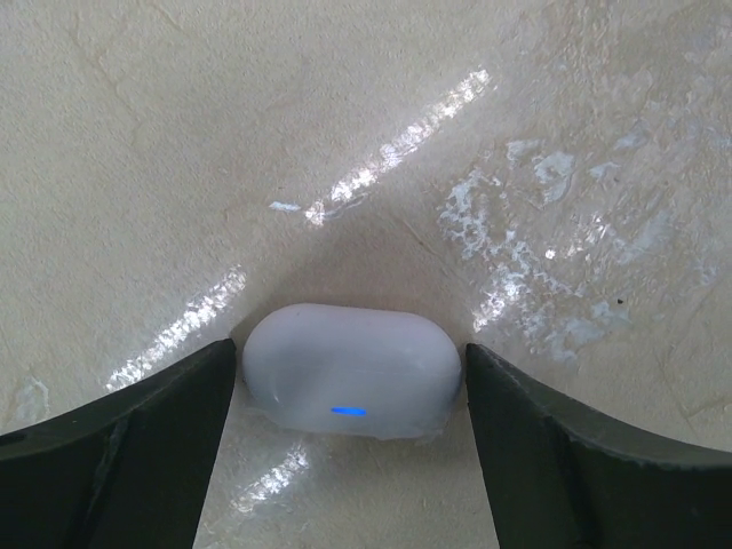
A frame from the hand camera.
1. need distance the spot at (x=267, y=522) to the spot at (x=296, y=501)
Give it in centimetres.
approx 1.4 cm
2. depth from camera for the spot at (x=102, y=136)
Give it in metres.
I'd say 0.142 m.
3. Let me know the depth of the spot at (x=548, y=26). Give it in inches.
Somewhere near 5.4 in.
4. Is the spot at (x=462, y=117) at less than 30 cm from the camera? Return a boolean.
True
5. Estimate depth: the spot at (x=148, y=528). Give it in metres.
0.088 m or so.
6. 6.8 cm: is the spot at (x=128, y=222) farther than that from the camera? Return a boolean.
True
